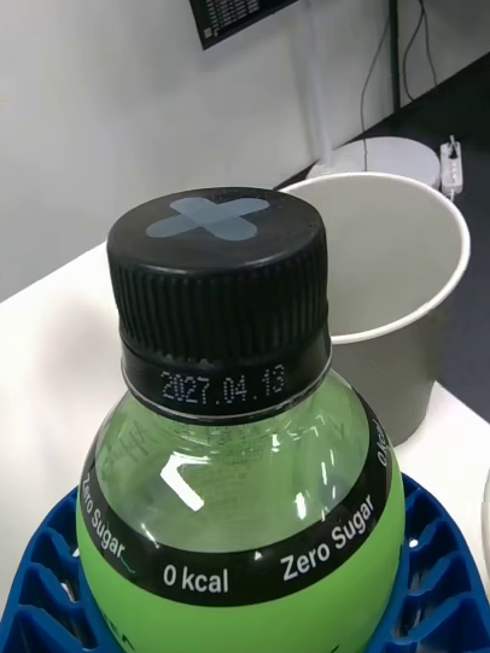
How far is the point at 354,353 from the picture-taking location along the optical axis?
13.34 inches

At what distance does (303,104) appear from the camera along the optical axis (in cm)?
198.4

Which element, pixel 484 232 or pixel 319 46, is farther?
pixel 319 46

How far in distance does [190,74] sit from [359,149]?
0.906 metres

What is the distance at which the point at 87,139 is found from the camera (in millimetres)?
1567

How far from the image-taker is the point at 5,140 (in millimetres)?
1428

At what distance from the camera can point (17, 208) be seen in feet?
5.139

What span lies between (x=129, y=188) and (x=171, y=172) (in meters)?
0.182

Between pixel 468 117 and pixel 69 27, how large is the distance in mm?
1757

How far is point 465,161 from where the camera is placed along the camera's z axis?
1.969 meters

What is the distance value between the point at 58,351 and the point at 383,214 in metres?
0.533

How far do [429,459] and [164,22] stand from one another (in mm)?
1558

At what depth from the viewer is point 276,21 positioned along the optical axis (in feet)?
5.534

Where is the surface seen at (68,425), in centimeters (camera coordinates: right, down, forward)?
(-23.7, 13.3, 64.0)

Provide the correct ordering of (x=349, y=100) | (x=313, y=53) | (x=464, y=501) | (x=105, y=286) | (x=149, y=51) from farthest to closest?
(x=349, y=100) > (x=313, y=53) > (x=149, y=51) > (x=105, y=286) > (x=464, y=501)

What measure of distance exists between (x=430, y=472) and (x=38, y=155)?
4.948 ft

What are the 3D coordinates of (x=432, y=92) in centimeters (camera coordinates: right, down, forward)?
(96.2, -120.1, 236.9)

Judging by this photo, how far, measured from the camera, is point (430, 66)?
87.76 inches

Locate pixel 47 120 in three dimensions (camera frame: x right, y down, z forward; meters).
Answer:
(-0.619, -0.648, 1.463)

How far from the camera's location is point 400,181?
427 mm

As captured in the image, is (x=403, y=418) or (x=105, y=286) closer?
(x=403, y=418)

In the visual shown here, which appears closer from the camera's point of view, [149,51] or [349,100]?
[149,51]

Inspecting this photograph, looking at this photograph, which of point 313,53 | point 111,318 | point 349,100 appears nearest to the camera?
point 111,318
